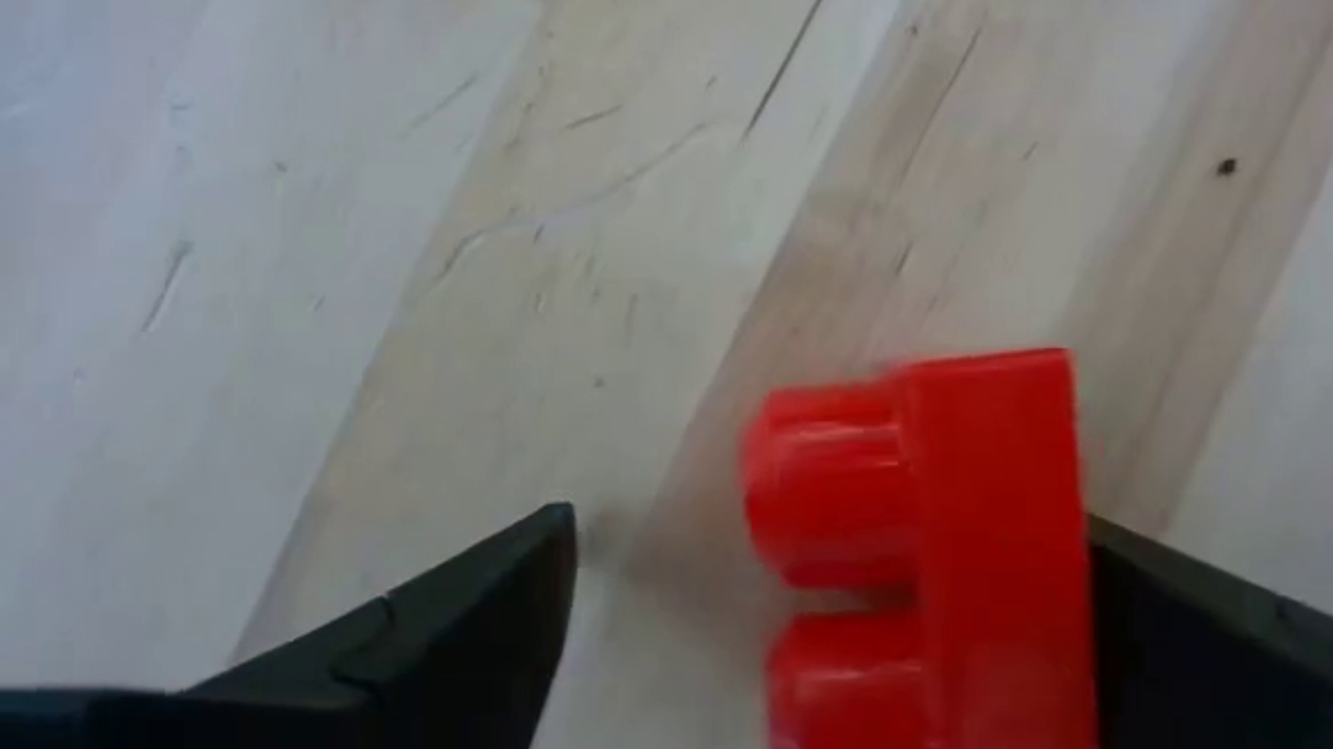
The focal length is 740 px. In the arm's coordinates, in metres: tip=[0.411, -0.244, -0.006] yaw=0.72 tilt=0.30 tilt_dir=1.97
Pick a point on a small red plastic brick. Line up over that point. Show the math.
Small red plastic brick: at (937, 580)
Going straight down, the gripper lands at: (807, 529)
Offset right in the image ≈ 0.010 m
Offset up in the image ≈ 0.001 m
Image right, in the arm's axes = (cos(yaw), sin(yaw)) = (cos(0.72), sin(0.72)) = (0.752, 0.659)
Image up, in the arm's axes = (-sin(yaw), cos(yaw)) = (-0.659, 0.752)
Move = offset right × image right + offset up × image up = 0.010 × (0.752, 0.659) + 0.001 × (-0.659, 0.752) = (0.007, 0.007) m
Goal = tip + move = (0.411, -0.244) + (0.007, 0.007) = (0.418, -0.237) m
Distance to move = √(0.007² + 0.007²) = 0.010 m
Lined up already (within 0.02 m)? 0.010 < 0.02, so yes
